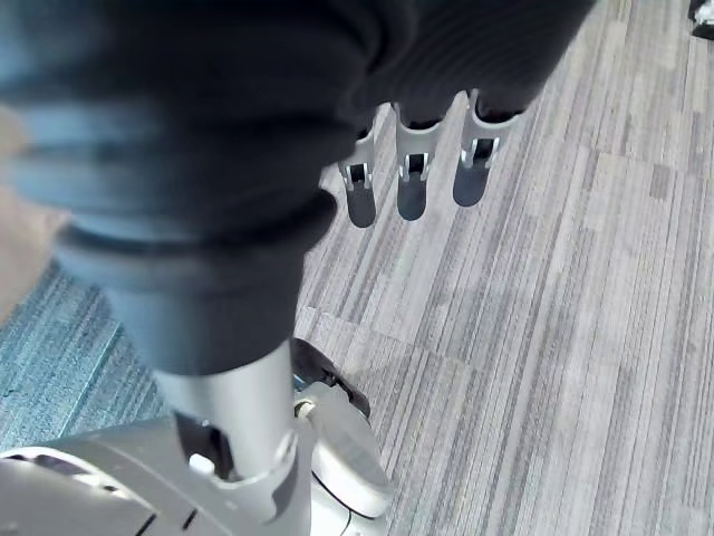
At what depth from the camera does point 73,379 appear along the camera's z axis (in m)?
0.583

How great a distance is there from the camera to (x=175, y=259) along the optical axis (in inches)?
2.43

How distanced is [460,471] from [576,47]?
0.851m

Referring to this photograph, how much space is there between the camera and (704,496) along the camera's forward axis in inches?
18.30

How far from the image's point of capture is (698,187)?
609mm

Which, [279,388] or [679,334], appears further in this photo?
[679,334]

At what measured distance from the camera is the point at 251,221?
6.3 cm

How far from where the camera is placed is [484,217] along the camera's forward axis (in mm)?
631

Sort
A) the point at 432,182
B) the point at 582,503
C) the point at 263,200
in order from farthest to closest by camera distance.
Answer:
the point at 432,182 > the point at 582,503 > the point at 263,200

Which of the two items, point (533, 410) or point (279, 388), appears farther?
point (533, 410)

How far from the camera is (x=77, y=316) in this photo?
2.025ft

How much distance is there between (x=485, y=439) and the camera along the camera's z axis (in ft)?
1.697

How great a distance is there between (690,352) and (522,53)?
68.5cm

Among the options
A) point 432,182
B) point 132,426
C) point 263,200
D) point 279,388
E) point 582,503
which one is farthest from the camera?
point 432,182

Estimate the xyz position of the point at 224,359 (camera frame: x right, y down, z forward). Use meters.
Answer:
(-0.025, 0.016, 0.077)

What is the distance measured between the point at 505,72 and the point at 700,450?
26.75 inches

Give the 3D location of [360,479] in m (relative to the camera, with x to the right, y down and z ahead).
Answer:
(0.014, 0.130, 0.235)

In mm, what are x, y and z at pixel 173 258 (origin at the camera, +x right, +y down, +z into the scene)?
(-29, -5, 62)

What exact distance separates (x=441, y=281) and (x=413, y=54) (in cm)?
55.8

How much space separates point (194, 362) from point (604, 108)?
2.888 feet

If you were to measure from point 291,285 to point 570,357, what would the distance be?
23.71 inches

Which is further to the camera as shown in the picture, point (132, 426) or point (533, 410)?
point (533, 410)

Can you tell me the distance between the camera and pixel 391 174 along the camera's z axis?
2.216 feet
